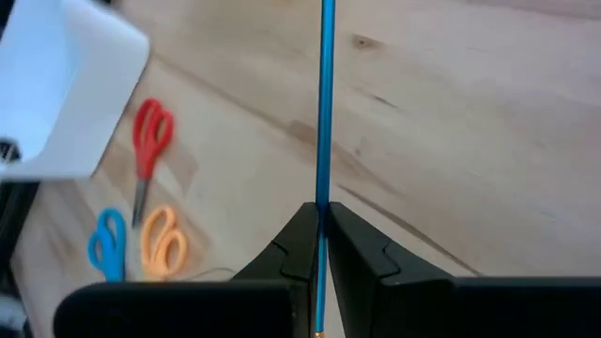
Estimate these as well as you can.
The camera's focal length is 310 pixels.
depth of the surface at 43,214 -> around 40.8 cm
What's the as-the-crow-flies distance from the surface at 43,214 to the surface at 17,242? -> around 9.0 cm
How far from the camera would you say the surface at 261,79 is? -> around 23.0 cm
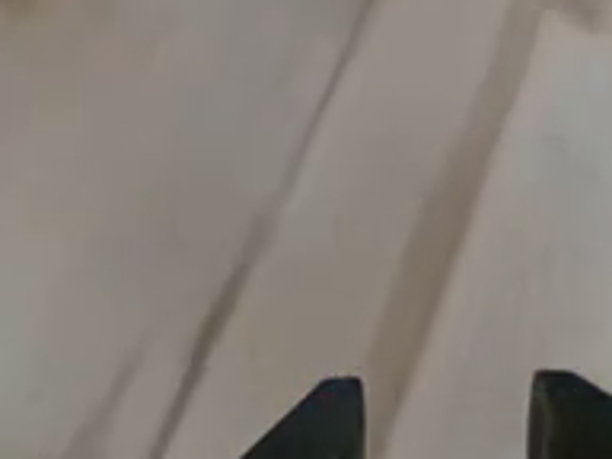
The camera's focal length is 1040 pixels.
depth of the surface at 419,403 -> around 23.1 cm
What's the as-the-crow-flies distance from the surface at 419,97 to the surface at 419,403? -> around 8.1 cm
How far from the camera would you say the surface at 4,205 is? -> around 23.9 cm
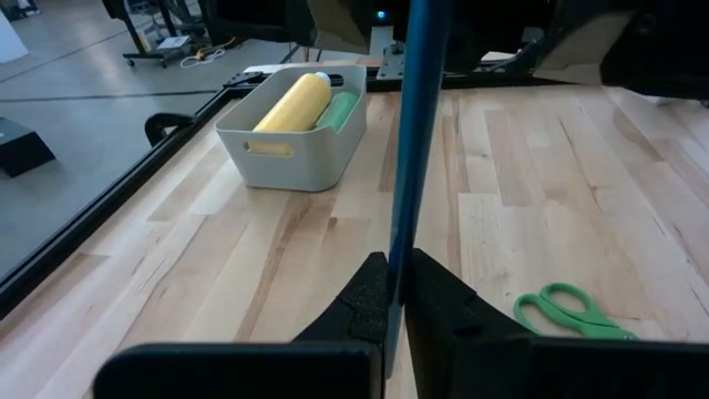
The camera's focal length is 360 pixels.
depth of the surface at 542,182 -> around 38.4 cm
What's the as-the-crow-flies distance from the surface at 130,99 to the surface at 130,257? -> around 377.4 cm
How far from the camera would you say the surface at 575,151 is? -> around 42.1 cm
